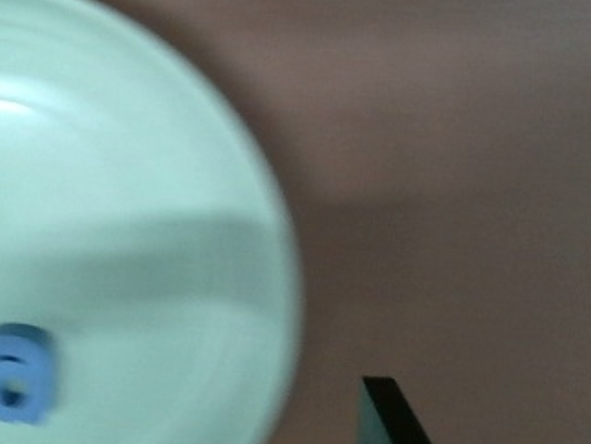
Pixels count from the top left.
For the tool tip to get to the green plate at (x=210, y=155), move it 1.4cm to the right, 5.5cm up and 5.1cm forward.
